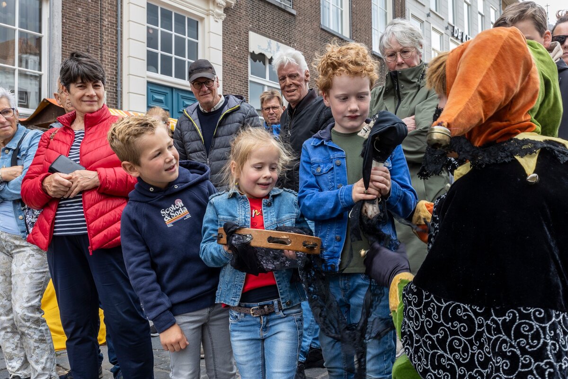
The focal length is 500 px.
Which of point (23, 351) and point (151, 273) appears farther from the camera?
point (23, 351)

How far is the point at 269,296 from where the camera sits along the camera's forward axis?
2.29m

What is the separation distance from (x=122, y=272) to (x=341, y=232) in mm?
1460

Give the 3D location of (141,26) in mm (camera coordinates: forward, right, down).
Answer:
(9594, -2749, -3142)

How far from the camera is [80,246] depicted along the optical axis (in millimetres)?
3023

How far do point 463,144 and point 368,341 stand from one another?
3.16ft

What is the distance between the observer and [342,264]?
2238 mm

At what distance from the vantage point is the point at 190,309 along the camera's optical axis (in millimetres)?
2402

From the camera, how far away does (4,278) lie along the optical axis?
11.9ft

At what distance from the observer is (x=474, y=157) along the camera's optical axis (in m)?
1.54

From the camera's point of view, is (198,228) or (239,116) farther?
(239,116)

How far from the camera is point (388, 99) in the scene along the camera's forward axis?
3406 millimetres

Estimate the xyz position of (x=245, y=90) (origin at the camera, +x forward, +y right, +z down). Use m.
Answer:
(11.77, -0.91, -2.35)

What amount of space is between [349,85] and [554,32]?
235 cm

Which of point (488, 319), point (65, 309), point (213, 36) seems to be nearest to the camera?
point (488, 319)

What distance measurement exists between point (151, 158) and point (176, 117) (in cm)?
837

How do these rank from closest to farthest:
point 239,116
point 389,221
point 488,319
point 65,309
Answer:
point 488,319
point 389,221
point 65,309
point 239,116

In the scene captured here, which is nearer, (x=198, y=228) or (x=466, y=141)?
(x=466, y=141)

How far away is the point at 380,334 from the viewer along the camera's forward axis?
6.86ft

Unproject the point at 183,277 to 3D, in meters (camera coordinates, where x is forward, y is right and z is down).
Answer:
(2.43, -0.49, 0.43)

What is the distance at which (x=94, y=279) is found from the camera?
2.98m

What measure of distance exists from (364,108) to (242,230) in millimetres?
805

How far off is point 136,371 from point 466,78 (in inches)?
94.3
